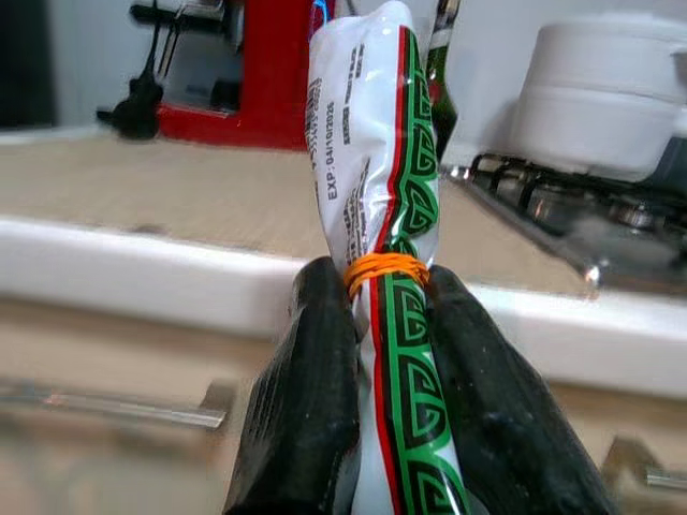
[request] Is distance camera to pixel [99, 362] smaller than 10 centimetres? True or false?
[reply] false
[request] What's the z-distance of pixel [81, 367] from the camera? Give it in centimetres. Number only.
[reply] 23.7
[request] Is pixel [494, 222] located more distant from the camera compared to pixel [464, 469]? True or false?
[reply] true
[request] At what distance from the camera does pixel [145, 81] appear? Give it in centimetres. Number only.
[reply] 58.3
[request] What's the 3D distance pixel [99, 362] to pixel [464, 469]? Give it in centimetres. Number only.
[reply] 23.3
